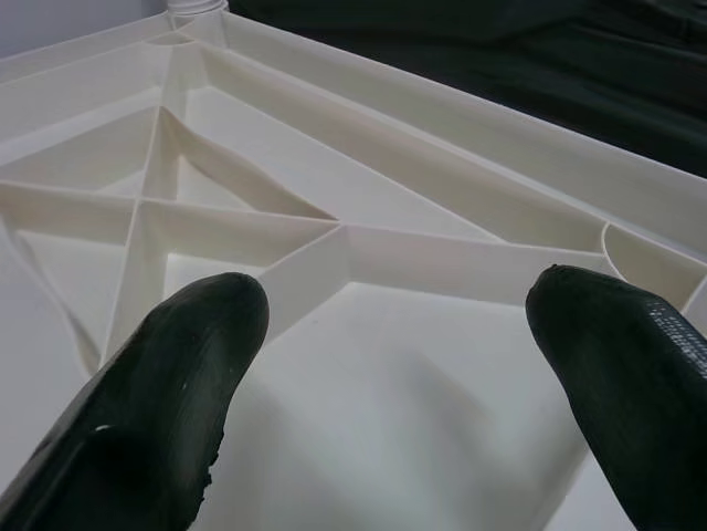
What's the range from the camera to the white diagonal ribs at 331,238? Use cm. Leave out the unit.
17.2
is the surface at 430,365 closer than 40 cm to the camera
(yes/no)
Yes
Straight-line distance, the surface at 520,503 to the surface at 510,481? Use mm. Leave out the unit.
6
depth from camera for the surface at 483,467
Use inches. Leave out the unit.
5.1
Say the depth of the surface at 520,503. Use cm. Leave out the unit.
11.9
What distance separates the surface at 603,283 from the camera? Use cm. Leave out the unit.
8.0
